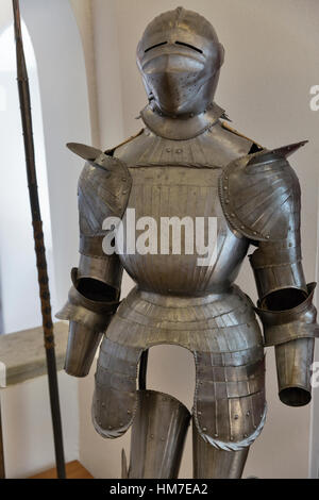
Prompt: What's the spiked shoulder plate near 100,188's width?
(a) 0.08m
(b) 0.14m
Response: b

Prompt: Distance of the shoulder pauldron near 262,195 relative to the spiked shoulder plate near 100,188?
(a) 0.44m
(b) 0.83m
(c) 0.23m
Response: a

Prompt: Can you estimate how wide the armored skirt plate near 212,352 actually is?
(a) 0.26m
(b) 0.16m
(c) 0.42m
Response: c

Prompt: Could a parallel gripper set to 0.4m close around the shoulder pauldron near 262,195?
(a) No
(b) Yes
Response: b

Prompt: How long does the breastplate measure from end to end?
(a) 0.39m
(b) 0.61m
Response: a

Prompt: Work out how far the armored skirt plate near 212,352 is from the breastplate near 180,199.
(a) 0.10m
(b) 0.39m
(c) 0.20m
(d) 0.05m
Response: b

